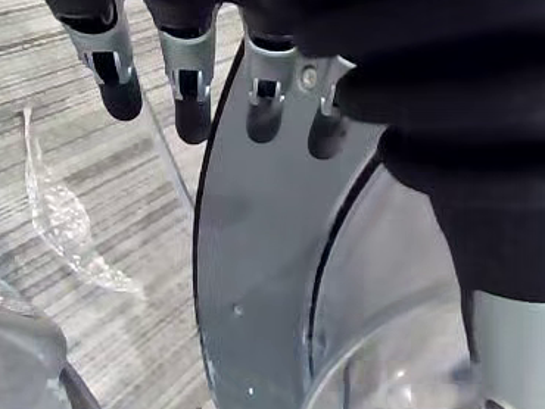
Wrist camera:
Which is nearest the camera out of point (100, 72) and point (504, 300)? point (504, 300)
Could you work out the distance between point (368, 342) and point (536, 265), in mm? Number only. 139
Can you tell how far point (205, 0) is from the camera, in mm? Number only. 74
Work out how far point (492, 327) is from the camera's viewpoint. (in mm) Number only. 66
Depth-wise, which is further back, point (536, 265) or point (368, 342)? point (368, 342)
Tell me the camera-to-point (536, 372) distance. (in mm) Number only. 66
